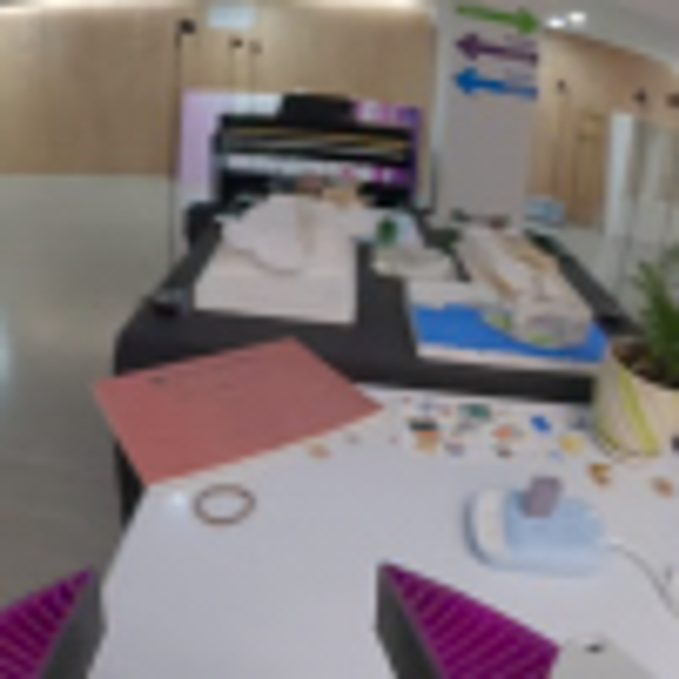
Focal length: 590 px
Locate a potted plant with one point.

(x=675, y=319)

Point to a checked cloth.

No checked cloth in view, so I can't say.

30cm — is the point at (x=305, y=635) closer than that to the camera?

no

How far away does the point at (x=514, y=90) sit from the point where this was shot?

351cm

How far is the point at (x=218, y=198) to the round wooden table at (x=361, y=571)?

I can't spot any round wooden table.

